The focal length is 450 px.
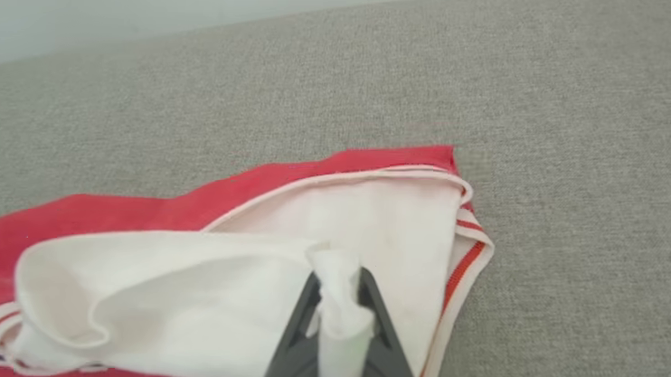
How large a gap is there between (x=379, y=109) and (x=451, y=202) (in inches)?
3.10

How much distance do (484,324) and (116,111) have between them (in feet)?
0.758

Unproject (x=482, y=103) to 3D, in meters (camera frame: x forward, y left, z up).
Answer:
(0.212, -0.069, 0.040)

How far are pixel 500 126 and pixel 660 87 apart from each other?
3.15 inches

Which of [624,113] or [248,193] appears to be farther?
[624,113]

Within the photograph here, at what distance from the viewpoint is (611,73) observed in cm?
21.5

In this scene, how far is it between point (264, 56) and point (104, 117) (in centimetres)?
9.9

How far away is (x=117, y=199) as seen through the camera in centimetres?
18.5

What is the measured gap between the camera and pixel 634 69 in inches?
8.46

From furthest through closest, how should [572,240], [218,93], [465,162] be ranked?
[218,93]
[465,162]
[572,240]

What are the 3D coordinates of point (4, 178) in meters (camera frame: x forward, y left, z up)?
(0.241, 0.178, 0.005)

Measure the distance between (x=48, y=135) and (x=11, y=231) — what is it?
104 mm

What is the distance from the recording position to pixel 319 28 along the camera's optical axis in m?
0.289

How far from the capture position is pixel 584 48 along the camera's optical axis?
23.1 centimetres

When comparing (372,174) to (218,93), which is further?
(218,93)

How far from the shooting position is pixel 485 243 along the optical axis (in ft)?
0.533

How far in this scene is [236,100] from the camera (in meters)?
0.247

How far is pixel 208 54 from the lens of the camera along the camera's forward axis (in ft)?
0.968

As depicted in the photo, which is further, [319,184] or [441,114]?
[441,114]

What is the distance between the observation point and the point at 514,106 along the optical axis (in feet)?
0.683

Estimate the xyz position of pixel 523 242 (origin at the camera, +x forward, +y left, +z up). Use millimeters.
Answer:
(162, -69, -20)

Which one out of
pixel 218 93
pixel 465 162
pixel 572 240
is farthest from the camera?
pixel 218 93

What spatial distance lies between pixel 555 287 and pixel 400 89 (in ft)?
0.405
